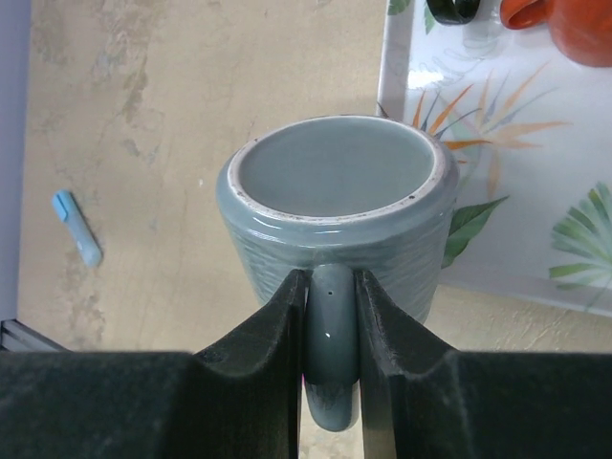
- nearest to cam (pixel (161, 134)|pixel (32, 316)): Pixel (161, 134)
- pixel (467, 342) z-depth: 9.5 in
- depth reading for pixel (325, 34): 12.1 in
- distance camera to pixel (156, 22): 17.3 in
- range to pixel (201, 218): 15.5 in
